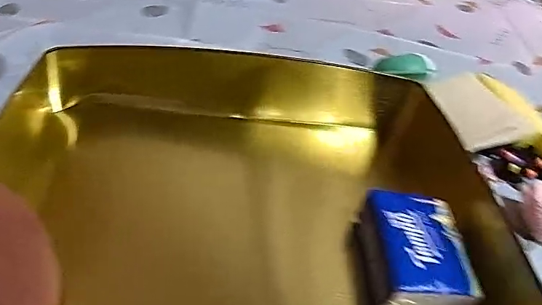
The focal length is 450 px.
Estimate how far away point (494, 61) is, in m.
0.593
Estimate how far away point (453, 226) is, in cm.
25.7
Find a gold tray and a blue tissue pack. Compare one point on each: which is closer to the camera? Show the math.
Gold tray: at (190, 185), depth ≈ 26.3 cm
Blue tissue pack: at (420, 274), depth ≈ 21.8 cm
Depths: 21.8 < 26.3
Answer: blue tissue pack
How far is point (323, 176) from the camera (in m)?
0.302
